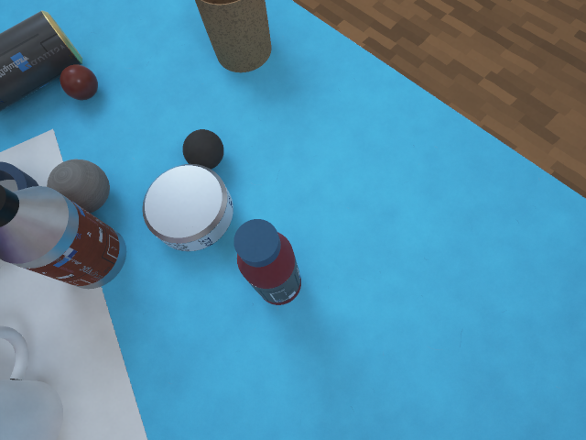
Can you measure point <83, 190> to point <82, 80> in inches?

6.1

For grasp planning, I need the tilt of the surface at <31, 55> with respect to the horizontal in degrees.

54

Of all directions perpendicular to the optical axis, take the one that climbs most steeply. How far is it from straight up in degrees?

68

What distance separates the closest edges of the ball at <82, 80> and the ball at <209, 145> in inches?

5.8

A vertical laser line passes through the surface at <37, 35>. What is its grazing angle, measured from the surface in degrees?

60

